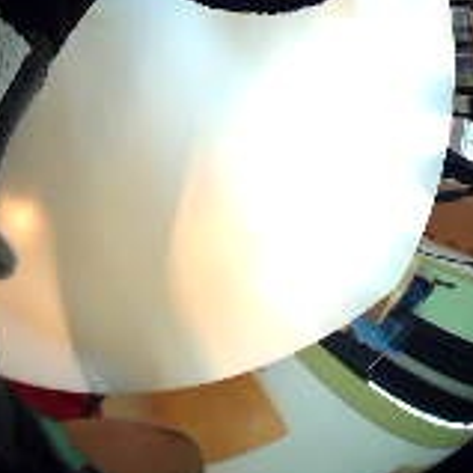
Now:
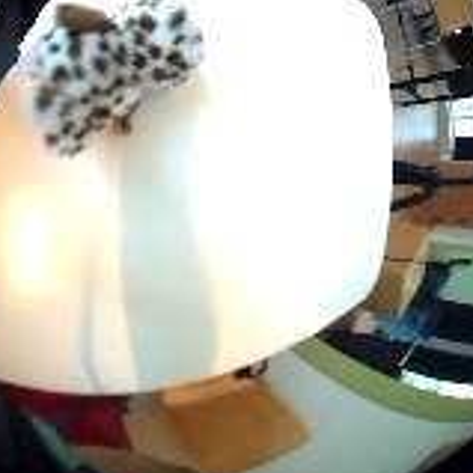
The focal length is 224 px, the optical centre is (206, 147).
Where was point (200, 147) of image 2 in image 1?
[354, 46]
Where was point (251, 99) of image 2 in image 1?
[391, 22]
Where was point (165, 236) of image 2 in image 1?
[302, 154]
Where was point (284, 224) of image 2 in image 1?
[392, 181]
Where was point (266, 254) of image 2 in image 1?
[372, 213]
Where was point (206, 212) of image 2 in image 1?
[347, 135]
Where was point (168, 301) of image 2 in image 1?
[272, 261]
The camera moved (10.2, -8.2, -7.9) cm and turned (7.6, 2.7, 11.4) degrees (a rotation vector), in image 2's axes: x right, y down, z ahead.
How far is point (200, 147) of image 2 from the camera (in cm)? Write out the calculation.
Same point in image 1: (354, 46)
Lens distortion: too large to triangulate
Depth ≈ 24.4 cm
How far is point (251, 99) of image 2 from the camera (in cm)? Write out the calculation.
Same point in image 1: (391, 22)
Lens distortion: too large to triangulate
Depth ≈ 27.5 cm
